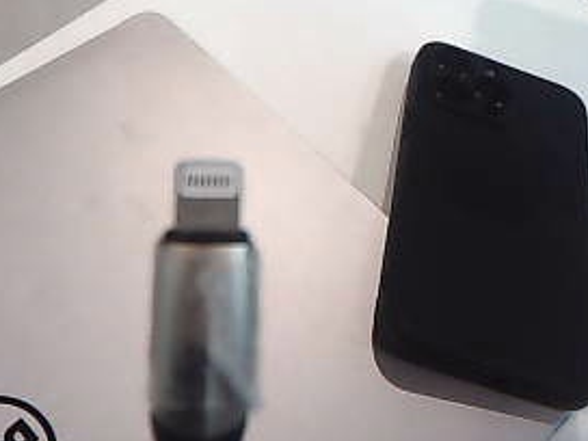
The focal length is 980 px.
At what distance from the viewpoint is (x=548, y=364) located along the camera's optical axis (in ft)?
1.110

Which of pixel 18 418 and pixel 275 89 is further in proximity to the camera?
pixel 275 89

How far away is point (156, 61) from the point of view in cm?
38.8

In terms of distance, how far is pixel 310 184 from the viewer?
0.370m

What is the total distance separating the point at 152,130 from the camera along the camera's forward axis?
0.370m

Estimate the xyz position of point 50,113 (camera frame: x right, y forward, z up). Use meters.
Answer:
(-0.091, 0.365, 0.040)

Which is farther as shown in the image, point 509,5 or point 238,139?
point 509,5

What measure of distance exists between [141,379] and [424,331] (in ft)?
0.308

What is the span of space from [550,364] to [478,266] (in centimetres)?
4.1

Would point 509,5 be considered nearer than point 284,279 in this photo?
No

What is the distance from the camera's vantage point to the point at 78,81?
0.376 meters

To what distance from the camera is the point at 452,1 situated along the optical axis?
0.470m

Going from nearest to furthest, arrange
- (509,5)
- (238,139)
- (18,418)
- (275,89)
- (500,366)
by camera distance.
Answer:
1. (18,418)
2. (500,366)
3. (238,139)
4. (275,89)
5. (509,5)

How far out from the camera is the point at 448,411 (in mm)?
332

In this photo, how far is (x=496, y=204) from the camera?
380mm

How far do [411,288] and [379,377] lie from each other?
0.105 feet

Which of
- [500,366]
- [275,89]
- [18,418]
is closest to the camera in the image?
[18,418]

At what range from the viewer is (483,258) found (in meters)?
0.359

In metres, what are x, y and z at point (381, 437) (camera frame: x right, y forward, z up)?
(0.028, 0.322, -0.069)

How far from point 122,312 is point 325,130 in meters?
0.129

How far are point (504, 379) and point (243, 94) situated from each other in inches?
5.82

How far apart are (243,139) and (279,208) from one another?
0.033 meters

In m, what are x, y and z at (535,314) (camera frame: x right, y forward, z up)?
(0.085, 0.350, -0.033)
